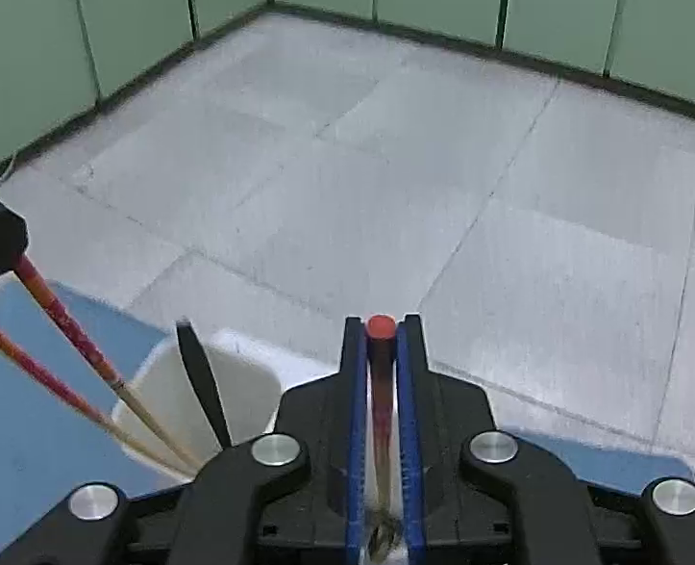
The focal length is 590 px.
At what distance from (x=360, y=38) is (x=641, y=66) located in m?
0.98

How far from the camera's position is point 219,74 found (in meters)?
1.81

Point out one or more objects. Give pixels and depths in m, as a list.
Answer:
- holder [244,377]: 0.292 m

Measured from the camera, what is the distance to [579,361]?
1027 mm

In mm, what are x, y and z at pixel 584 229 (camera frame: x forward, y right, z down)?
(1266, 539, -109)

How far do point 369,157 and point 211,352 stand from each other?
1.23 m

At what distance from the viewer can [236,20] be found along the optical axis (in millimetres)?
2034

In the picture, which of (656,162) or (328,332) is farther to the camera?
(656,162)

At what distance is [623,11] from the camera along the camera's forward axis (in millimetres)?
1478

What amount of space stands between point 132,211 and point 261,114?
50.4 centimetres

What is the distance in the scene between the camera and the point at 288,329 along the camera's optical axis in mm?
1104

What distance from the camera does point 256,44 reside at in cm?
196.1

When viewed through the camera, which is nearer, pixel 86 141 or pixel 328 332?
pixel 328 332

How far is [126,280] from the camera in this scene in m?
1.19

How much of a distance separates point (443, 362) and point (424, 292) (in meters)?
0.17

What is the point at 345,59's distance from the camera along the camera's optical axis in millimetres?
1858

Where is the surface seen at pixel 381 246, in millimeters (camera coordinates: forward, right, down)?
(1252, 71, -75)

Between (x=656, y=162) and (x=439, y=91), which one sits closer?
(x=656, y=162)
